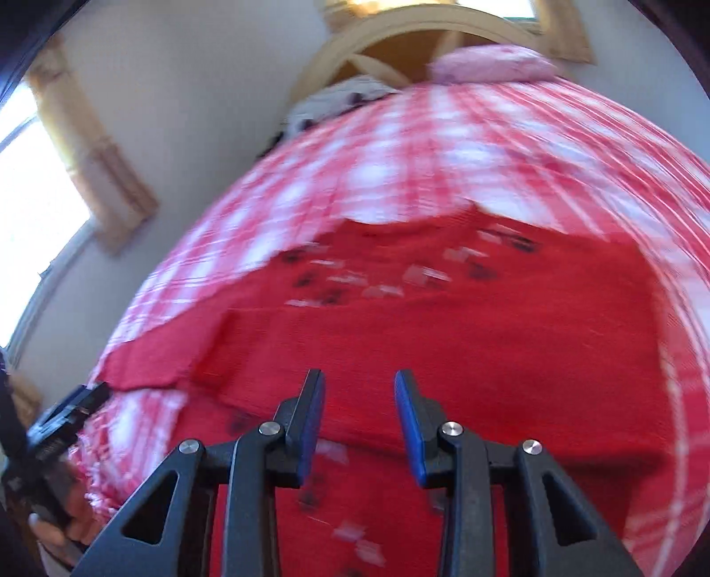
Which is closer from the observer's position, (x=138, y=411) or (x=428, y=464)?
(x=428, y=464)

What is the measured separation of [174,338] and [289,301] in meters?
0.214

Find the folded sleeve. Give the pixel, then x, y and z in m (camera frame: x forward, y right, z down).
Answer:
[444, 355], at (0.161, 0.054, 0.031)

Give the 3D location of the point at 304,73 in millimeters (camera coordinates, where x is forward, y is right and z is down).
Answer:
(1241, -336, -1477)

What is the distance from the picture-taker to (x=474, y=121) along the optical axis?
17.44 inches

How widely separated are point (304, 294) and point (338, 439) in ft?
0.491

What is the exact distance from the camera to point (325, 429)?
16.1cm

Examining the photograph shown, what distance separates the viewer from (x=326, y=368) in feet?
0.641

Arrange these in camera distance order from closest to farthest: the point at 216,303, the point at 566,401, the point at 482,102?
the point at 566,401 < the point at 216,303 < the point at 482,102

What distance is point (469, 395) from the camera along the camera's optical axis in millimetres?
136

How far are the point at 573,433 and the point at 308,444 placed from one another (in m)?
0.124

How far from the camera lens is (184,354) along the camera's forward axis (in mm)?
291

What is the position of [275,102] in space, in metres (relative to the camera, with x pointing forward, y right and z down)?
(1.454, -0.570, -1.416)

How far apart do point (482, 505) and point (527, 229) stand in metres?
0.225

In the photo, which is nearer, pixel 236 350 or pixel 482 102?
pixel 236 350

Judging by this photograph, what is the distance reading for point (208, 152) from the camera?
4.906ft

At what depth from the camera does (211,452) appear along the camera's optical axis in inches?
2.60

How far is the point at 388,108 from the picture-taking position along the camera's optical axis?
31.67 inches
